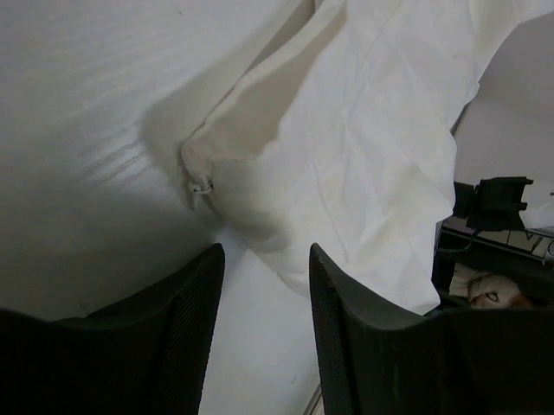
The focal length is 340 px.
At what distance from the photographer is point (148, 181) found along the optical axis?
4.23 inches

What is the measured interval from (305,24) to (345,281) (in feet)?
0.365

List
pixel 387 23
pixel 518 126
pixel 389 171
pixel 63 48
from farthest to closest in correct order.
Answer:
pixel 518 126 → pixel 389 171 → pixel 387 23 → pixel 63 48

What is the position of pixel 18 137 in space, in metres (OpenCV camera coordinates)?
(-0.058, -0.017, 0.075)

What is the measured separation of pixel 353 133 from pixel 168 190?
0.119m

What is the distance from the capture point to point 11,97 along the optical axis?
7.2 cm

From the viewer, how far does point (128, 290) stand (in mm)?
114

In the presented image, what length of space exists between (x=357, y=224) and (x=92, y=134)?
0.526ft

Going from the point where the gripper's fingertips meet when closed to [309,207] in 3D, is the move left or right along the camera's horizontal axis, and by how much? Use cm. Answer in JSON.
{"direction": "right", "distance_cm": 2.2}

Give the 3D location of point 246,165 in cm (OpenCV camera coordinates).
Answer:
(-1.0, -1.5, 11.3)

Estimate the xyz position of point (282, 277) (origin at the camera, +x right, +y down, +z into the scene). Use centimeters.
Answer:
(0.3, 4.0, 20.0)

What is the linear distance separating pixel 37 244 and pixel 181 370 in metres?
0.048

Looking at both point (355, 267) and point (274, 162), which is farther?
point (355, 267)

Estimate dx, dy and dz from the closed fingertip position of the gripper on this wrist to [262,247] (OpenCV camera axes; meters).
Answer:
(-0.001, 0.001, 0.010)

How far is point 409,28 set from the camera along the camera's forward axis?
0.212 meters

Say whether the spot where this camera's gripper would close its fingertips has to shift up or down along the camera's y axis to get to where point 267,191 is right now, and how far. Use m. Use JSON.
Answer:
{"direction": "up", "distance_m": 0.024}

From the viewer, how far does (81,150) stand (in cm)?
8.7

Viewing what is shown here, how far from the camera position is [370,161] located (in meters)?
0.212

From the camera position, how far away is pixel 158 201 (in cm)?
11.3

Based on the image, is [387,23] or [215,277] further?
[387,23]

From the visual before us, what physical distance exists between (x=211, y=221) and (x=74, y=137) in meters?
0.063

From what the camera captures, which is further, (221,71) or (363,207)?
(363,207)

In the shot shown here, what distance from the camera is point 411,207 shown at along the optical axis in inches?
9.81

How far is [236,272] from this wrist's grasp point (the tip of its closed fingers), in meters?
0.024

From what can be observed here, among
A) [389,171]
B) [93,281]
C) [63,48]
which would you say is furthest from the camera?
[389,171]

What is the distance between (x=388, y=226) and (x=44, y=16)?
0.219m

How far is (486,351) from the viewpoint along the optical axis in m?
0.031
